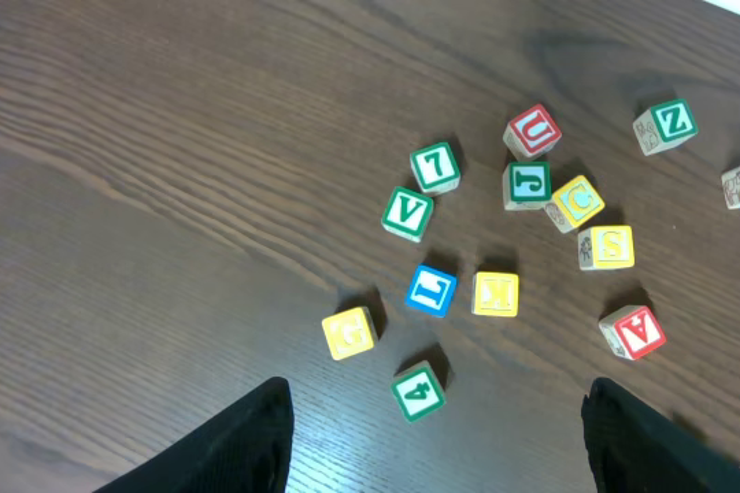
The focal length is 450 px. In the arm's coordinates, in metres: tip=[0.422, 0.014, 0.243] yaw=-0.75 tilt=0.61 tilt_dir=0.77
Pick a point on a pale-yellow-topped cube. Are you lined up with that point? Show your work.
Pale-yellow-topped cube: pixel (351, 334)
Going straight down, the gripper lands at: (421, 338)
Gap right in the picture ≈ -0.049 m
Gap up in the picture ≈ 0.003 m
Picture right, in the arm's axes = (cos(yaw), sin(yaw)) = (cos(-0.75), sin(-0.75)) = (0.732, -0.682)
Picture up, in the arm's axes = (-sin(yaw), cos(yaw)) = (0.682, 0.732)
Move = gap right · picture right + gap up · picture up = -0.049 · (0.732, -0.682) + 0.003 · (0.682, 0.732) = (-0.034, 0.036) m
New position = tip + move = (0.422, 0.014) + (-0.034, 0.036) = (0.388, 0.050) m
Distance to move = √((-0.034)² + 0.036²) = 0.050 m
Lined up (within 0.02 m)? 0.050 ≥ 0.02, so no
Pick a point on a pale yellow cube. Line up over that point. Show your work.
Pale yellow cube: pixel (606, 252)
Going straight down, the gripper lands at: (421, 338)
Gap right in the picture ≈ 0.132 m
Gap up in the picture ≈ 0.063 m
Picture right, in the arm's axes = (cos(yaw), sin(yaw)) = (cos(-0.75), sin(-0.75)) = (0.732, -0.682)
Picture up, in the arm's axes = (-sin(yaw), cos(yaw)) = (0.682, 0.732)
Move = gap right · picture right + gap up · picture up = 0.132 · (0.732, -0.682) + 0.063 · (0.682, 0.732) = (0.140, -0.044) m
New position = tip + move = (0.422, 0.014) + (0.140, -0.044) = (0.562, -0.030) m
Distance to move = √(0.140² + (-0.044)²) = 0.147 m
Lined up before moving (within 0.02 m)? 0.147 ≥ 0.02, so no
